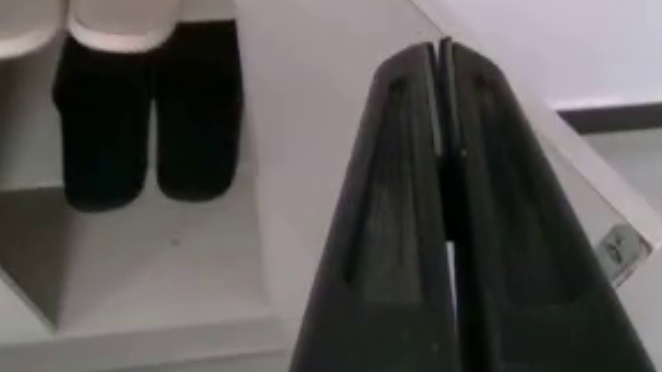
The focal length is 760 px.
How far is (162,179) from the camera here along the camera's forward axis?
0.77 meters

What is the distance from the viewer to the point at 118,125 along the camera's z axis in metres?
0.79

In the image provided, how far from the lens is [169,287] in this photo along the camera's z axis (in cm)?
96.7

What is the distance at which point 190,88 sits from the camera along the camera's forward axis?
0.79 metres

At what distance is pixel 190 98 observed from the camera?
2.575ft

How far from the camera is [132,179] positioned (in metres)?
0.77

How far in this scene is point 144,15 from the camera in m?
0.56

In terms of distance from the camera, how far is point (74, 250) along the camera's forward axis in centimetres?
100.1
